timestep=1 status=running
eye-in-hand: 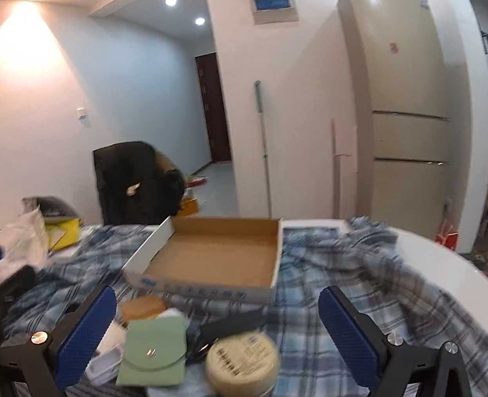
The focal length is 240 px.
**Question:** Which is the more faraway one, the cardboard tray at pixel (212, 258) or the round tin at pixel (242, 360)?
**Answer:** the cardboard tray

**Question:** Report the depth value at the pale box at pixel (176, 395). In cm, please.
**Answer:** 15.6 centimeters

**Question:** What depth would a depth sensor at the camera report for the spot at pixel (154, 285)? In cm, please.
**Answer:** 33.1 centimeters

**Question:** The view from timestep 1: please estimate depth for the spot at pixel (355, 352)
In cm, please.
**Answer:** 6.6 centimeters

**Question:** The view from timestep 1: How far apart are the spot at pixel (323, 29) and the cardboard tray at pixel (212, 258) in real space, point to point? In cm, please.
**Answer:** 170.8 centimeters

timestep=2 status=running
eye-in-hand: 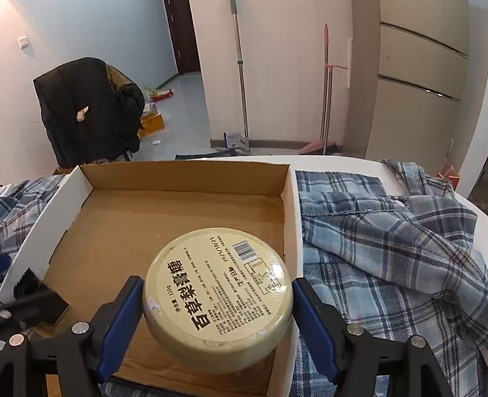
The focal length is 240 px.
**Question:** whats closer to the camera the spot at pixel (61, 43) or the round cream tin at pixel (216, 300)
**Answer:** the round cream tin at pixel (216, 300)

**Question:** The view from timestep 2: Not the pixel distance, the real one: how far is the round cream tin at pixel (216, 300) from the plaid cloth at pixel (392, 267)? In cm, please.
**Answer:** 15.8 centimeters

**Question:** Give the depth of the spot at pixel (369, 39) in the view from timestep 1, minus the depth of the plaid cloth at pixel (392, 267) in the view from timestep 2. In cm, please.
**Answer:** 73.9 centimeters

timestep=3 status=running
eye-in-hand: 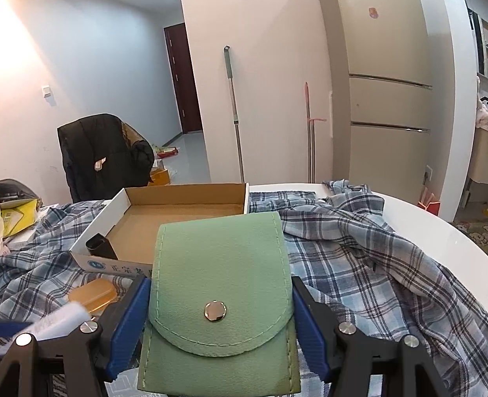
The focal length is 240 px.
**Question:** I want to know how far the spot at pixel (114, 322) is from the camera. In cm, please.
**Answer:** 6.9 centimeters

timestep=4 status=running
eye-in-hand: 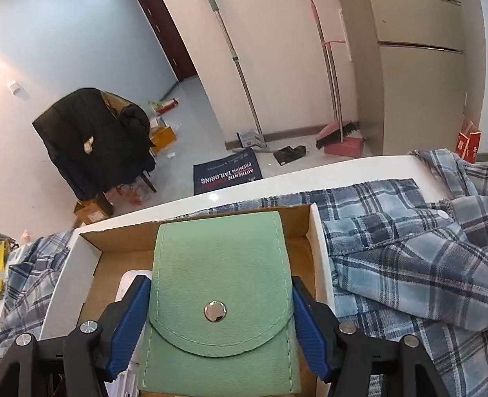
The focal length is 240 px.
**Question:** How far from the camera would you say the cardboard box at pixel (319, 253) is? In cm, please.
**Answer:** 14.1 centimeters

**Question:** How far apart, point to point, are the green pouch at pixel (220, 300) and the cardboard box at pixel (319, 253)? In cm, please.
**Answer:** 7.2 centimeters

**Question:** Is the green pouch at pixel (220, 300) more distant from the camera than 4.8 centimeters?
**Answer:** yes

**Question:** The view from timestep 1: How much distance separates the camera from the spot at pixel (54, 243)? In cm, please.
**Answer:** 46.3 centimeters

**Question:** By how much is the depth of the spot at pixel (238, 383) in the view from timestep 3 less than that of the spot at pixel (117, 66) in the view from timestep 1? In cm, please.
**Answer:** 202.5 centimeters

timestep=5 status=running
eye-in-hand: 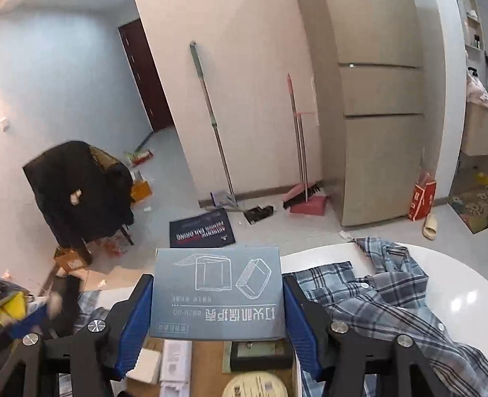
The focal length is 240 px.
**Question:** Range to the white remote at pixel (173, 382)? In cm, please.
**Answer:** 22.8 centimeters

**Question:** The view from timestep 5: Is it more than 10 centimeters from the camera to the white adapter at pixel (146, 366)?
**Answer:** yes

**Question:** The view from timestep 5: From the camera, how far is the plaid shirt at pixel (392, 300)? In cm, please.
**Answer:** 27.3 centimeters

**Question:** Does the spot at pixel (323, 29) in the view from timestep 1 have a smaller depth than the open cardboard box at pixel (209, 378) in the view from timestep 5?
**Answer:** no

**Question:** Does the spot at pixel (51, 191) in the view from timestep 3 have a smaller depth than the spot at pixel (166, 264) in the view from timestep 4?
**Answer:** no

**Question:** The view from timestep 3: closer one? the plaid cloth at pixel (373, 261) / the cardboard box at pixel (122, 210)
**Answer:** the plaid cloth

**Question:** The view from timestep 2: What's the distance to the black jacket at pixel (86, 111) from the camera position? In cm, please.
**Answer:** 105.2 centimeters

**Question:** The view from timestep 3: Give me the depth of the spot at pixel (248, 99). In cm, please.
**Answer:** 156.1 centimeters

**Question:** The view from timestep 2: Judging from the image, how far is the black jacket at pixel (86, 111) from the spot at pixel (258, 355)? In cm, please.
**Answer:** 140.1 centimeters

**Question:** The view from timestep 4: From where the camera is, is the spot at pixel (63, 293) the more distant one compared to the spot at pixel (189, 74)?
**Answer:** no

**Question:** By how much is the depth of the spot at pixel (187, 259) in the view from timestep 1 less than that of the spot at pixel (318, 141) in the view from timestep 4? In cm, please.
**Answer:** 92.6 centimeters

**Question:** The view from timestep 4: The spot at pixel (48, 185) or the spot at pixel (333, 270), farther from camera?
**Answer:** the spot at pixel (48, 185)

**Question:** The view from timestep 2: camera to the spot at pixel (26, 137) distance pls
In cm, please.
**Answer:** 117.9 centimeters

